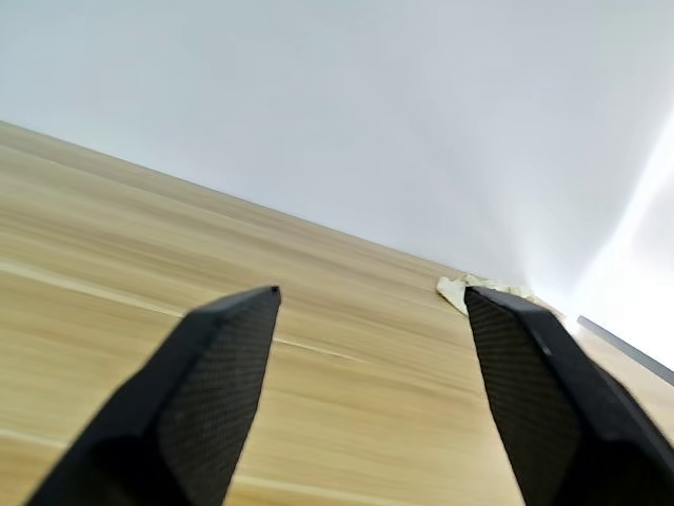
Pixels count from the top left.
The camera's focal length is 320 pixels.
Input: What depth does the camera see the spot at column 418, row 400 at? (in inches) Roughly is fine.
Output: About 10 inches.
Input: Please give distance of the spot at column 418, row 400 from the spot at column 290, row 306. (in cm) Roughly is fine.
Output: Looks like 15 centimetres.
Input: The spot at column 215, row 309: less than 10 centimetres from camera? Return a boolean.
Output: True
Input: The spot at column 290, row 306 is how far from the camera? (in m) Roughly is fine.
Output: Estimated at 0.33 metres.
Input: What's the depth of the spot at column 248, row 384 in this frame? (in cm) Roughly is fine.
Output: Looks like 8 centimetres.
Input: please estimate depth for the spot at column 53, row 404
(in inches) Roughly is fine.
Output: The spot at column 53, row 404 sits about 6 inches away.
